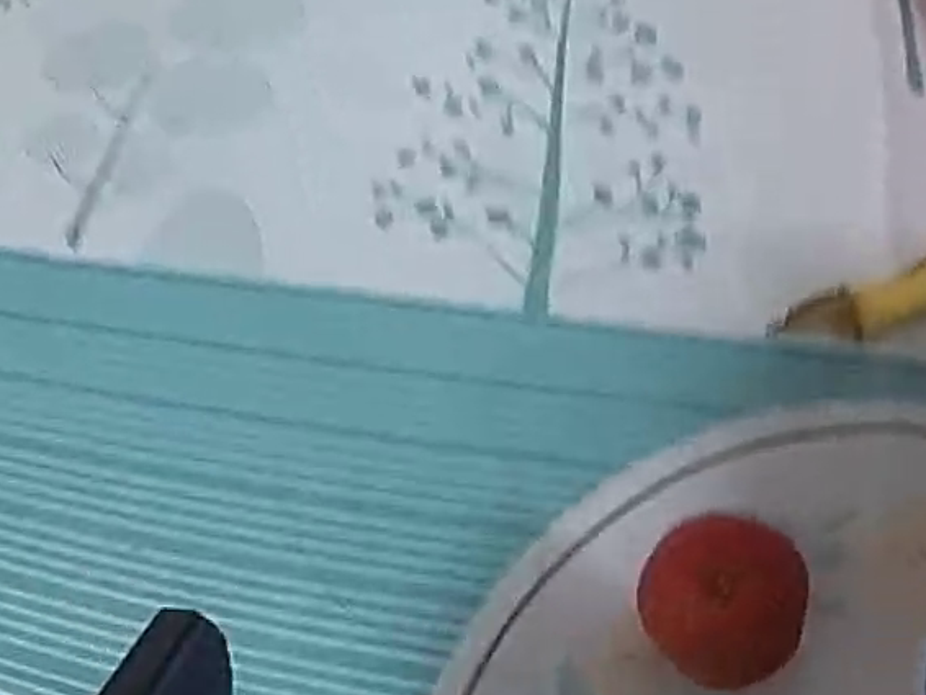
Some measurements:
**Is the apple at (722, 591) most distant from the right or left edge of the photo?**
left

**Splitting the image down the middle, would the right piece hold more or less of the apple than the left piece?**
more

